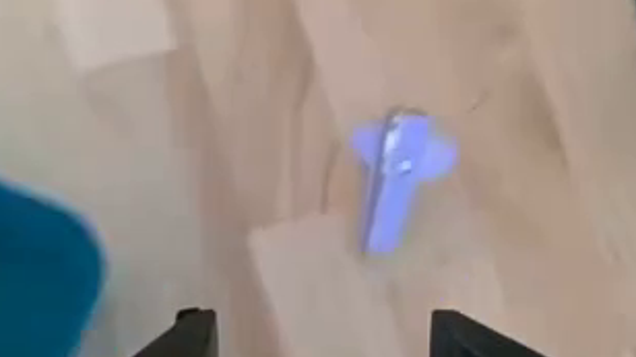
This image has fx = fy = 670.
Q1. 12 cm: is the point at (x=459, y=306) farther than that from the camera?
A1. Yep.

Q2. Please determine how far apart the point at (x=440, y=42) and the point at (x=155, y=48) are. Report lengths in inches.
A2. ~4.7 in

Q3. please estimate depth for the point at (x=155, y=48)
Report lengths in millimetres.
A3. I'd estimate 266 mm.

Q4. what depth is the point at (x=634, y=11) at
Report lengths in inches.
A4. It's 12.2 in away.

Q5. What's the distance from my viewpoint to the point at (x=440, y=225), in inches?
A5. 10.8 in.

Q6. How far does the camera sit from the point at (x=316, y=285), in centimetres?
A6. Its depth is about 25.9 cm.

